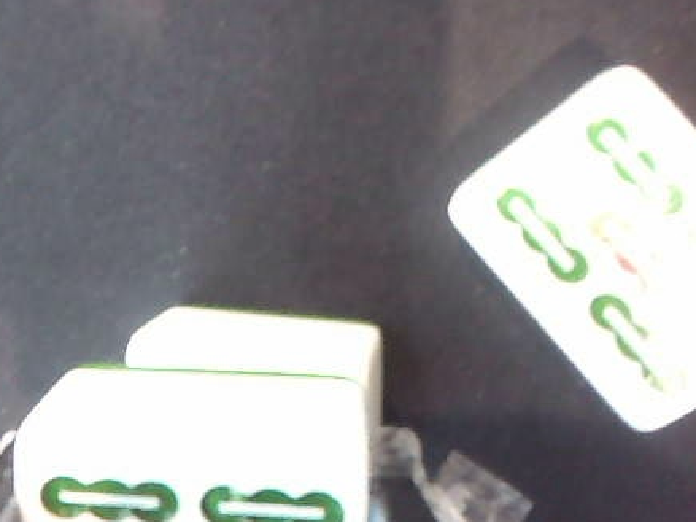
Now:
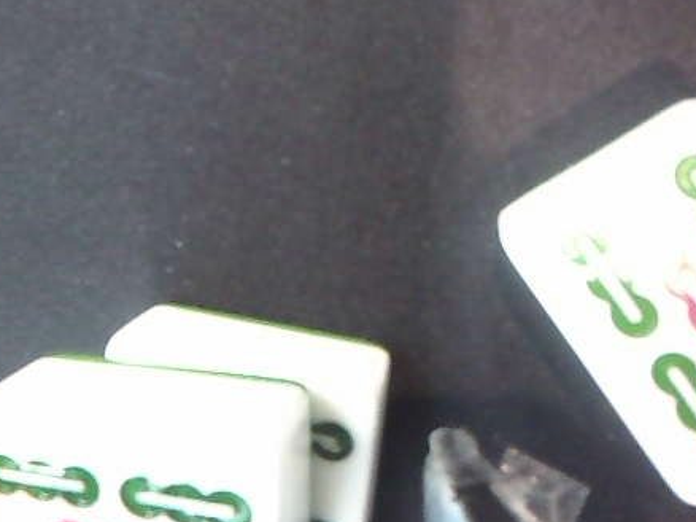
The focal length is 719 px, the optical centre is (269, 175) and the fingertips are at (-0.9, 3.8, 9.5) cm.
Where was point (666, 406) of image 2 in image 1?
[608, 341]
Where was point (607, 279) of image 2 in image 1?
[540, 233]
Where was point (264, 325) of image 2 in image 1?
[269, 316]
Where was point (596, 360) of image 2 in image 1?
[541, 307]
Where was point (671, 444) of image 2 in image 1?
[615, 376]
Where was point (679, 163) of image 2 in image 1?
[590, 123]
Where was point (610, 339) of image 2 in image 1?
[550, 287]
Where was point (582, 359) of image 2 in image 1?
[528, 308]
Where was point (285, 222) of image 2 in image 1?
[271, 220]
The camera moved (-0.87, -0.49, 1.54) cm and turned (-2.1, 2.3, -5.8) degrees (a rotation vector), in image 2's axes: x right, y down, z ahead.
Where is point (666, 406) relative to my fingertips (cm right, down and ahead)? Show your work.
In image 1: (608, 341)
Lens distortion: small
Without the rotation = (608, 341) rotated by (2.1, -2.3, 5.8) degrees = (554, 342)
Parallax in x = 554 - 666 = -112 px
Pixels from centre = 554 - 269 = 285 px
Depth = (focal length * move right - pixels from centre * move ahead) / parallax = (719 * (-0.87) - 285 * 1.54) / (-112) = (-625.53 - 438.9) / (-112) = -1064.43 / (-112) = 9.5 cm
Right of the camera = (x - centre x) * depth / focal length = (666 - 269) * 9.5 / 719 = 5.2 cm
Down from the camera = (y - centre y) * depth / focal length = (406 - 175) * 9.5 / 719 = 3.1 cm
Offset = (right, down, depth) - fingertips = (5.2, 3.1, 9.5) - (-0.9, 3.8, 9.5) = (6.1, -0.7, 0.0) cm
If I closed now, would that point be between the fingertips? no
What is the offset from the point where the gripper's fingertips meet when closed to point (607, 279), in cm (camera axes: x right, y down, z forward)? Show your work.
In image 1: (540, 233)
Lens distortion: small
Without the rotation = (540, 233) rotated by (2.1, -2.3, 5.8) degrees = (501, 231)
Parallax in x = 501 - 607 = -106 px
Pixels from centre = 501 - 269 = 232 px
Depth = (focal length * move right - pixels from centre * move ahead) / parallax = (719 * (-0.87) - 232 * 1.54) / (-106) = (-625.53 - 357.28) / (-106) = -982.81 / (-106) = 9.3 cm
Right of the camera = (x - centre x) * depth / focal length = (607 - 269) * 9.3 / 719 = 4.4 cm
Down from the camera = (y - centre y) * depth / focal length = (279 - 175) * 9.3 / 719 = 1.3 cm
Offset = (right, down, depth) - fingertips = (4.4, 1.3, 9.3) - (-0.9, 3.8, 9.5) = (5.3, -2.5, -0.2) cm
If I closed now, would that point be between the fingertips? no
